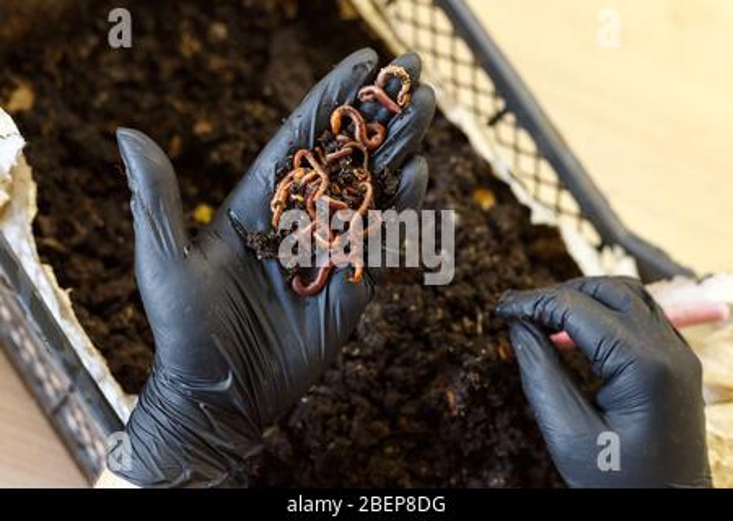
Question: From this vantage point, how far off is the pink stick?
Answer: 659 mm

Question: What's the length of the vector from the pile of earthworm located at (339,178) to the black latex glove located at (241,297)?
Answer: 70 mm

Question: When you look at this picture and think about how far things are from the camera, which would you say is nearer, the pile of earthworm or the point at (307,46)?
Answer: The pile of earthworm

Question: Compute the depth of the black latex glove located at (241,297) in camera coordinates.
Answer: 594 mm

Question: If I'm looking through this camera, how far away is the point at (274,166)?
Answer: 592 mm

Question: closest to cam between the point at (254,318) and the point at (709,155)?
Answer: The point at (254,318)

